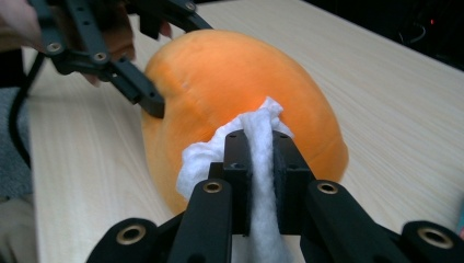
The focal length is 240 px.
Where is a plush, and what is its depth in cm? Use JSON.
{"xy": [217, 70], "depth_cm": 13.2}
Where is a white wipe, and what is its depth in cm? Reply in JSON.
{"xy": [258, 249], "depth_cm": 7.3}
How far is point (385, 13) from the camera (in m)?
1.43
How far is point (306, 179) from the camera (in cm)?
7.2
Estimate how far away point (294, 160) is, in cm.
7.7
